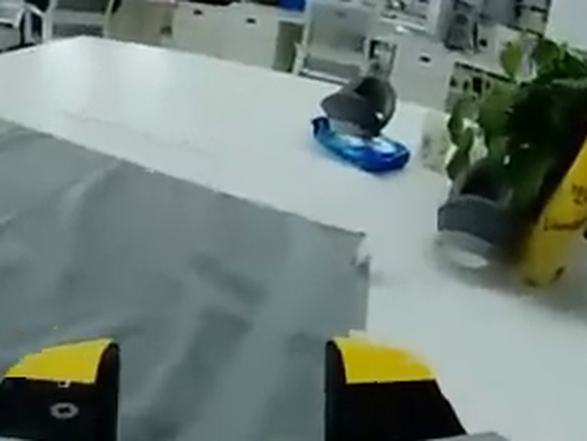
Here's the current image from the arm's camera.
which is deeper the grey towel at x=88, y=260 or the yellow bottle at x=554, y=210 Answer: yellow bottle
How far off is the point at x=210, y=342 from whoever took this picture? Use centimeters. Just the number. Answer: 31.5
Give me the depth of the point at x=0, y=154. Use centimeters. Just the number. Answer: 45.8
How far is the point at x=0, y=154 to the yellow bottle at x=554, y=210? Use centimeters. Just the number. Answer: 69.2
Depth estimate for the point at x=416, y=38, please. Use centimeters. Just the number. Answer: 277.5
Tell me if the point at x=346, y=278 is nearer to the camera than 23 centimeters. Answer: no
